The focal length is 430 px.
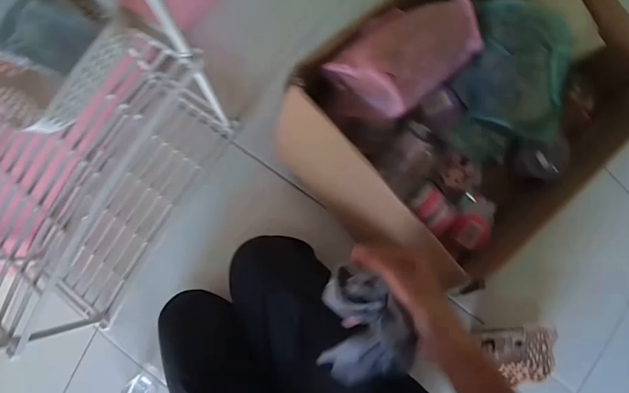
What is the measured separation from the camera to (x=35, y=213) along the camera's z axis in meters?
0.413

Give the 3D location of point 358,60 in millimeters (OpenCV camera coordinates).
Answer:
(51, -164, 494)

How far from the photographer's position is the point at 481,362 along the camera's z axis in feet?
0.975

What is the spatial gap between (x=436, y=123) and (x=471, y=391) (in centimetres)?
39.7

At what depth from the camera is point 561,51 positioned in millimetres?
523

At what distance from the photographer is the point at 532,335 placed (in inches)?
25.37

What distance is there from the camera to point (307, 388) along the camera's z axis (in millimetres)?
450

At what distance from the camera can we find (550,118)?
21.35 inches

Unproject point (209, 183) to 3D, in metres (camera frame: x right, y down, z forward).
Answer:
(-0.170, -0.024, 0.679)

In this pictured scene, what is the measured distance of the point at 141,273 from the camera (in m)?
0.655

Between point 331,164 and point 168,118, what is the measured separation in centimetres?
33.0

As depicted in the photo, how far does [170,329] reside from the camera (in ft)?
1.820

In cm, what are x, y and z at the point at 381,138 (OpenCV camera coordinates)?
(9.1, -8.2, 58.4)

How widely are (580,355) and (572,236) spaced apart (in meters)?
0.234

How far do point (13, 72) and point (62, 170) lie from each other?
140mm

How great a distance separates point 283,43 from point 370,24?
25.5 cm

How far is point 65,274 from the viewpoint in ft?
2.098
